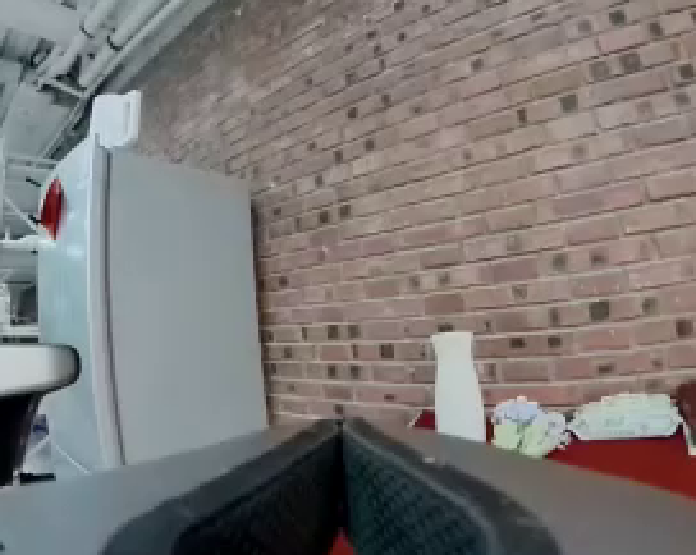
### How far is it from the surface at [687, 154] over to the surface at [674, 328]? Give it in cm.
36 cm

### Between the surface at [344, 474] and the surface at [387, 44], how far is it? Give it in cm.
117 cm

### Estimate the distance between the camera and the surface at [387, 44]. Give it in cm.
101 cm

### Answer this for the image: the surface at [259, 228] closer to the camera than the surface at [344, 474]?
no

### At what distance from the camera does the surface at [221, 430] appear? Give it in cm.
106 cm

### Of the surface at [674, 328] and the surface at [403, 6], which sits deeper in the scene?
the surface at [403, 6]

